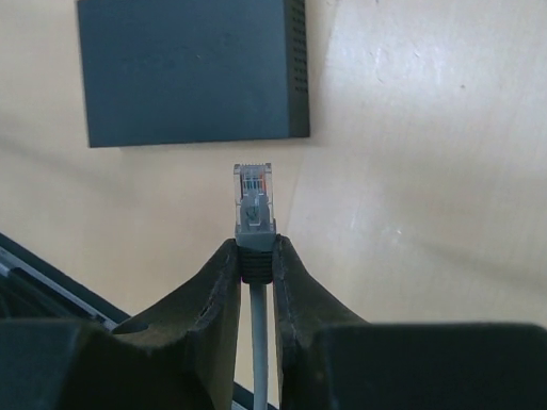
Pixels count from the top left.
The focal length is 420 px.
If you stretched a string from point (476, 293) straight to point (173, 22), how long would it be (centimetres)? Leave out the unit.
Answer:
21.5
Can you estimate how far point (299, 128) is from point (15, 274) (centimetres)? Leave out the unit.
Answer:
33.4
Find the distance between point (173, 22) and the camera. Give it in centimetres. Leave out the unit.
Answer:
23.5
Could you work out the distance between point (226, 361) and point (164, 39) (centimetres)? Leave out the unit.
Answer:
20.2
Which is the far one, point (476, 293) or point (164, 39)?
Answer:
point (164, 39)
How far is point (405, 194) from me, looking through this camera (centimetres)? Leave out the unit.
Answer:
21.1
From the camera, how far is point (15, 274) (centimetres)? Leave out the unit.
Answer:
40.0
